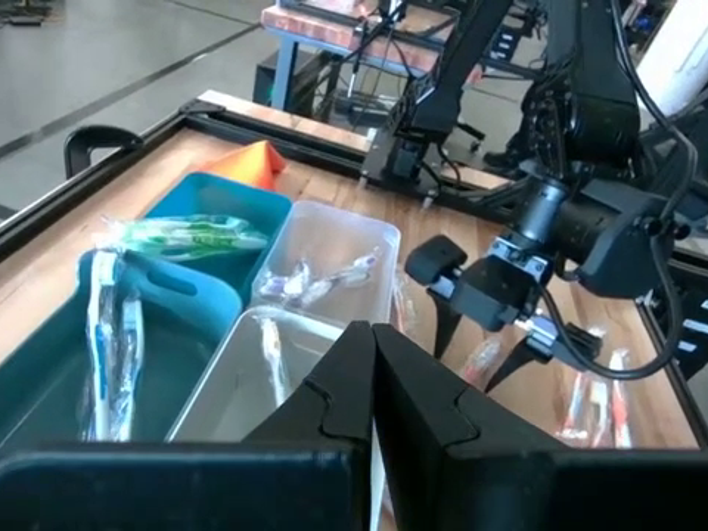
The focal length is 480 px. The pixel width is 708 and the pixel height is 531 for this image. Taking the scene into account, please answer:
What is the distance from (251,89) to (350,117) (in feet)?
3.203

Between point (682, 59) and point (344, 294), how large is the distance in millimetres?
5343

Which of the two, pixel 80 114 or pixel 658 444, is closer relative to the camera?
pixel 658 444

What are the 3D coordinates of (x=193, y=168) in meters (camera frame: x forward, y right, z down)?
(0.677, -0.231, -0.139)

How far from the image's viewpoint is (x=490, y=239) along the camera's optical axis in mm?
725

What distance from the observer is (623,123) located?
0.386m

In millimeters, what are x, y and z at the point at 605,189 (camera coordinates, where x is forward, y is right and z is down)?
(366, 187, -57)

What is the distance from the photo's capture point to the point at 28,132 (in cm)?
222.4

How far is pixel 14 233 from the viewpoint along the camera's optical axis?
46.6cm

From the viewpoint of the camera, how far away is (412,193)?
755mm

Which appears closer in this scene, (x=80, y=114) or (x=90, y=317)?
(x=90, y=317)

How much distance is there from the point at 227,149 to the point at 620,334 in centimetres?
61.2

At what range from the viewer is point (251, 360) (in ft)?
1.331

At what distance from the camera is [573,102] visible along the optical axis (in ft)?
1.237

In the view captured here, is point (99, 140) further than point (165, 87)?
No

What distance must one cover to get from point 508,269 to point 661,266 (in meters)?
0.110

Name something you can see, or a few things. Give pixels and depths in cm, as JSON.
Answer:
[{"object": "bins", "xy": [198, 301], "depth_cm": 40.6}]

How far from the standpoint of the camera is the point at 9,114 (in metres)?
2.316
